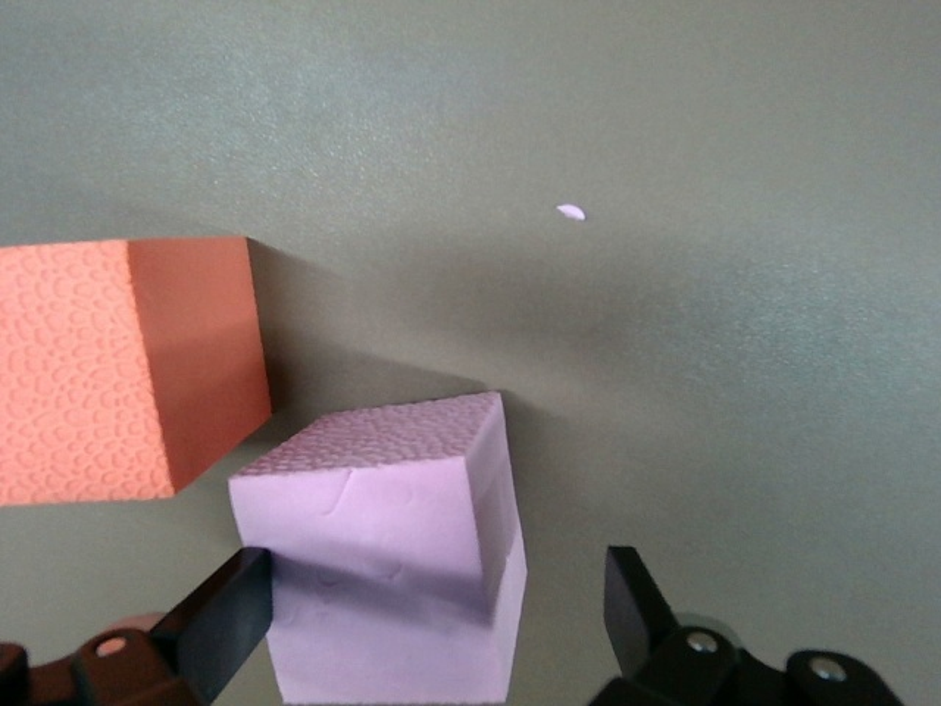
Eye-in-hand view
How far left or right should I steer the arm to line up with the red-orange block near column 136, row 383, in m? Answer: left: 0.065
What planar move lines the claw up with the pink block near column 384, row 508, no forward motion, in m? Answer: left: 0.011 and up: 0.029
